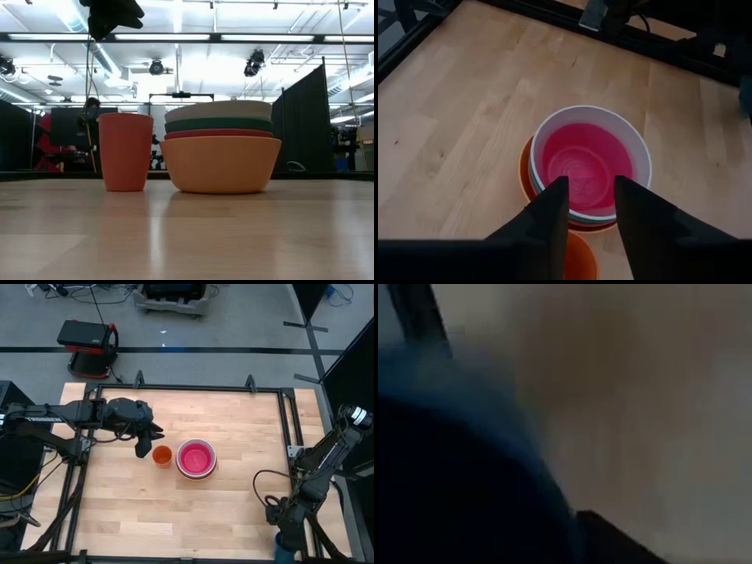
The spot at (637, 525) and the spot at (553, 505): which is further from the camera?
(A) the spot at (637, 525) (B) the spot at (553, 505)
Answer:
A
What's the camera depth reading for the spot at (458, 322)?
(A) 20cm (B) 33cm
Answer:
A
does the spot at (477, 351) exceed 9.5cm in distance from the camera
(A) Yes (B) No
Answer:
A
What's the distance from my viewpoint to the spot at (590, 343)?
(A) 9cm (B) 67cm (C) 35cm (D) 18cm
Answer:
D
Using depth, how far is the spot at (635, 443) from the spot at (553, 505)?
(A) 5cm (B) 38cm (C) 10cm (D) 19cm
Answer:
C
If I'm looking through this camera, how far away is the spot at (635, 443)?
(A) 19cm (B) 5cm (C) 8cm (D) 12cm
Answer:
A
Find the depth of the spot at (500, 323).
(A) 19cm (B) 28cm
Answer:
A
